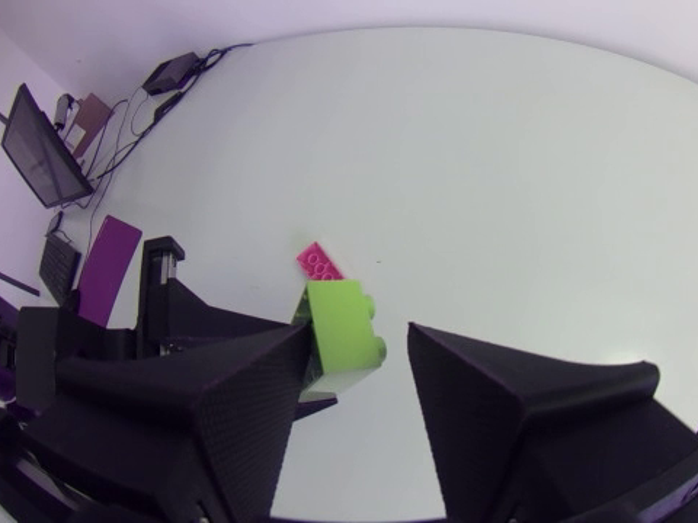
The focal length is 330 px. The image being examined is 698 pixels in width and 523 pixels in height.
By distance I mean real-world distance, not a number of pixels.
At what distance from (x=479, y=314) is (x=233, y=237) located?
1.156 feet

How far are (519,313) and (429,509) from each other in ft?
0.721

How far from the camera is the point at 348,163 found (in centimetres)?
43.9

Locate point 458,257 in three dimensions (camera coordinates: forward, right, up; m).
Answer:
(0.339, 0.116, 0.003)

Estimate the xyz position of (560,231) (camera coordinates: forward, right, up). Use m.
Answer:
(0.303, 0.227, 0.030)

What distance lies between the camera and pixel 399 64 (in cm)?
48.4

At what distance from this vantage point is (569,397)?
0.052 meters

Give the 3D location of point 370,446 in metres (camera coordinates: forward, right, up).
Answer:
(0.301, 0.019, -0.190)

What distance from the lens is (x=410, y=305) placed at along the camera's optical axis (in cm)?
34.0

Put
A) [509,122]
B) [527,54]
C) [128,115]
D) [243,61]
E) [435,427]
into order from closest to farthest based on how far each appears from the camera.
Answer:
[435,427] → [509,122] → [527,54] → [243,61] → [128,115]

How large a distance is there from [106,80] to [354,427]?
1.874 meters

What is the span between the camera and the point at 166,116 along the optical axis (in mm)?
755

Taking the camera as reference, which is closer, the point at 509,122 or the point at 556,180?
the point at 556,180

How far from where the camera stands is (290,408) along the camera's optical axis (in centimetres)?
11.5

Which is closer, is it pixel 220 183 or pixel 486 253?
pixel 486 253

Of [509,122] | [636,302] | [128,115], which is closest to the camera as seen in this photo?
[636,302]

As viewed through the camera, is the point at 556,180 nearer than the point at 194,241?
Yes

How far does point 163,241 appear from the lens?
0.558 ft

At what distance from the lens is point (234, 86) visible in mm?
658

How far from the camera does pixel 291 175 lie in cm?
47.1

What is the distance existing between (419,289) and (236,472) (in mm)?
292

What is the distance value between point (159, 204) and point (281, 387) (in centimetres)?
63.2

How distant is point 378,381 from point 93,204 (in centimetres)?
96.3
